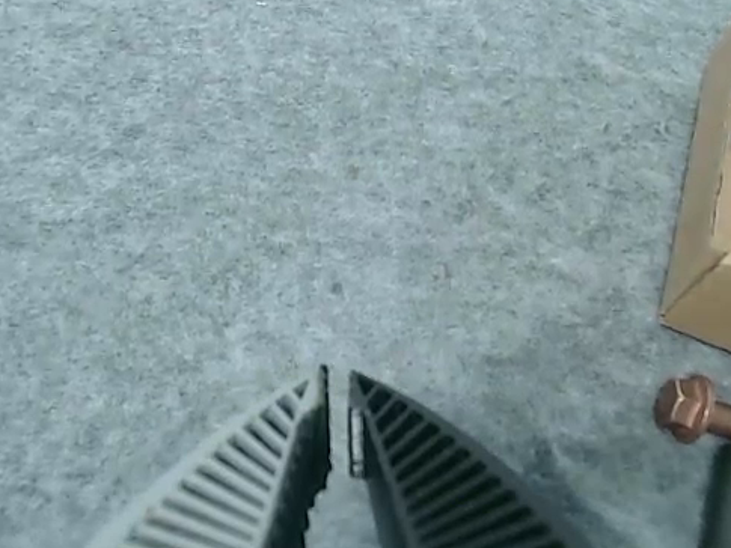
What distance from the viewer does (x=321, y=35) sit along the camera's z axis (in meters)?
0.276

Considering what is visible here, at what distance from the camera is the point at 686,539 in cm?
17.1

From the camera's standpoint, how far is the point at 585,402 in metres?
0.193

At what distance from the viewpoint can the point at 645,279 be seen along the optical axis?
21.6 cm

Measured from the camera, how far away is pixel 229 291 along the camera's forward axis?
0.684 ft

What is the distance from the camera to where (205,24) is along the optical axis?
277mm

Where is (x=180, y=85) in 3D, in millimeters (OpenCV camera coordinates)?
(-69, -70, 259)

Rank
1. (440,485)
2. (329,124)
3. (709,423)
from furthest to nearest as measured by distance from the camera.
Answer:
(329,124), (709,423), (440,485)

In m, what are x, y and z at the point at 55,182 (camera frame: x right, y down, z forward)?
(-0.101, -0.030, 0.231)

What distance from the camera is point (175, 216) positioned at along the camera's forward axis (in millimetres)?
223

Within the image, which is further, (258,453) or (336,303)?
(336,303)

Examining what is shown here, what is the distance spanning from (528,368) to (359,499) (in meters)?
0.062

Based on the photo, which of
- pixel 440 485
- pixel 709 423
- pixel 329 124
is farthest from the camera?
pixel 329 124

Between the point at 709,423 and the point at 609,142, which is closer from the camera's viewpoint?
the point at 709,423

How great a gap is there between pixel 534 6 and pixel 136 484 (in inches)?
9.59

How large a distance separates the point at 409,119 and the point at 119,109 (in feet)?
0.341

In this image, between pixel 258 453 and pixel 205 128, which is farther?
pixel 205 128

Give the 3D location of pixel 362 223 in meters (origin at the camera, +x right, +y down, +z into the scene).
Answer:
(-0.001, -0.017, 0.224)

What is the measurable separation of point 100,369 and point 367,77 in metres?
0.144

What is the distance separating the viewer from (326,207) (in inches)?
8.94

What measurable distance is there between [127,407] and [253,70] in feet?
0.457

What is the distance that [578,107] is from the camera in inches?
10.25

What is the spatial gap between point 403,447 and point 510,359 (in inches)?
3.85
